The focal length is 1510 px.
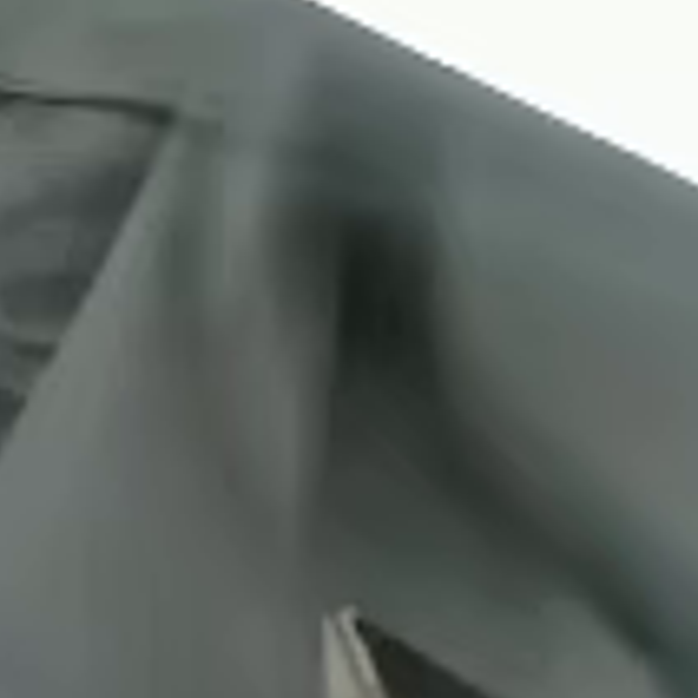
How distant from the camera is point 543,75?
0.26m

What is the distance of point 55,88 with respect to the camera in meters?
0.30

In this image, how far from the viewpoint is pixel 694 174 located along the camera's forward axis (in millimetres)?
247

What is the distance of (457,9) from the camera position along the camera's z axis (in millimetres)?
260

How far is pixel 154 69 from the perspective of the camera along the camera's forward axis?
0.29 meters

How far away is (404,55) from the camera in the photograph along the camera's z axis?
0.26 m

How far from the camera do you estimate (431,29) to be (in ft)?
0.86

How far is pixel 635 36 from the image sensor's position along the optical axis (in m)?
0.25

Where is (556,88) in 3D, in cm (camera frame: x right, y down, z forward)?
(3.3, -4.2, 25.4)

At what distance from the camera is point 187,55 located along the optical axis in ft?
0.94
